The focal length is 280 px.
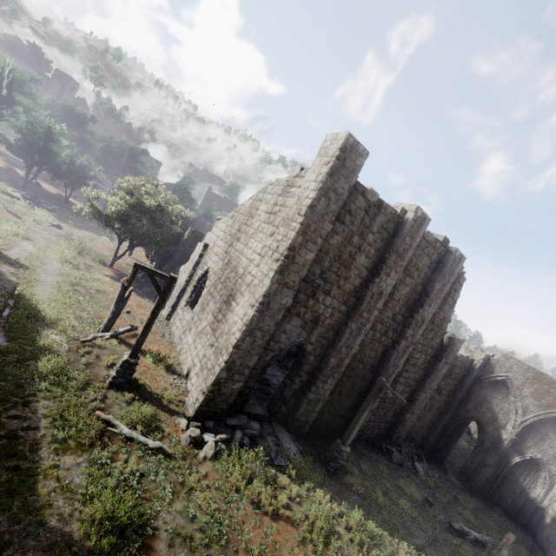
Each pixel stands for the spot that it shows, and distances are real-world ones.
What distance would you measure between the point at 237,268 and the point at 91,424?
8103 millimetres

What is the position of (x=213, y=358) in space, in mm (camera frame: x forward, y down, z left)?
(11477, 3317, 2672)

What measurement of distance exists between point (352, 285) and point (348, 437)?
6.98m

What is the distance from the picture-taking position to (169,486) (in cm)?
786

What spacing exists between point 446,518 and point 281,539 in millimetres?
11614

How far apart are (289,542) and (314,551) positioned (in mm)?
879

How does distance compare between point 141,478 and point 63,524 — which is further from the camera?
point 141,478

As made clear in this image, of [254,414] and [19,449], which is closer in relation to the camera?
[19,449]

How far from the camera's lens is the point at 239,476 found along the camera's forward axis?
30.6 feet

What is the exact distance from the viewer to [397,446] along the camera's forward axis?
18.8 metres

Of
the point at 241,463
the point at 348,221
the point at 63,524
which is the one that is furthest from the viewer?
the point at 348,221

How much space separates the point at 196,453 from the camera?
9430mm

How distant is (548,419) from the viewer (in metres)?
19.4

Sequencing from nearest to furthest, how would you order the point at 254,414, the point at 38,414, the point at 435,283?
the point at 38,414 → the point at 254,414 → the point at 435,283

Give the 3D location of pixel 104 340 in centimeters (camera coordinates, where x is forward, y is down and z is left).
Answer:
(1262, 286, 787)

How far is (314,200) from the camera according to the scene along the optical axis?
10.1 metres

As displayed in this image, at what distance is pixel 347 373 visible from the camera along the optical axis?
14.6 metres

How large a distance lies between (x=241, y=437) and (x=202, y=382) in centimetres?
260

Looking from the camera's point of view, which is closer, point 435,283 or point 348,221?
point 348,221

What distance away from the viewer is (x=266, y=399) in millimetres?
14820

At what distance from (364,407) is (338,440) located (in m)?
2.01

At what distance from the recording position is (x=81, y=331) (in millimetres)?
12891

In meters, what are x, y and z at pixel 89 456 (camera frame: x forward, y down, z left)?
(7.60, 4.88, 5.14)
